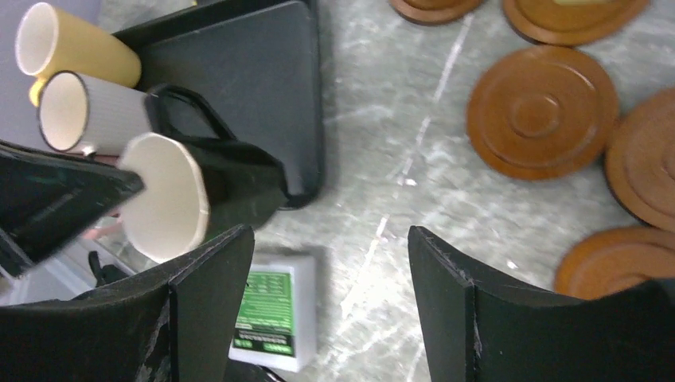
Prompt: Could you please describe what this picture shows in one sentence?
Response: A robot's gripper is above a grey speckled surface with round brown coasters, a black tray, some mugs and a small white device with a green screen.

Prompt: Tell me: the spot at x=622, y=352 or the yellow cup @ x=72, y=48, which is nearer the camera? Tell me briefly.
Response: That would be the spot at x=622, y=352.

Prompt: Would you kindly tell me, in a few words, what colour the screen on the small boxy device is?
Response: Bright green

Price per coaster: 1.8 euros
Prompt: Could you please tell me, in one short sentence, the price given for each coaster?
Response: Each coaster costs 1.8 euros.

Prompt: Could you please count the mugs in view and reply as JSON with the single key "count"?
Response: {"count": 3}

